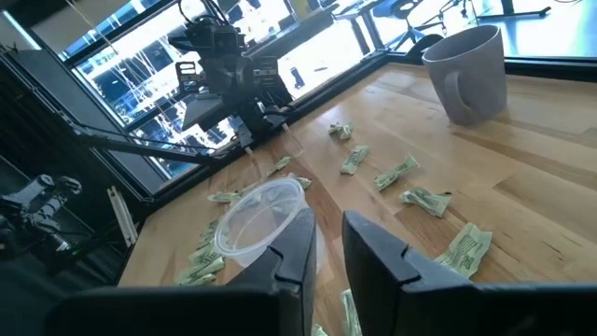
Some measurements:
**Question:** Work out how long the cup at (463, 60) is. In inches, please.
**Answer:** 4.7 inches

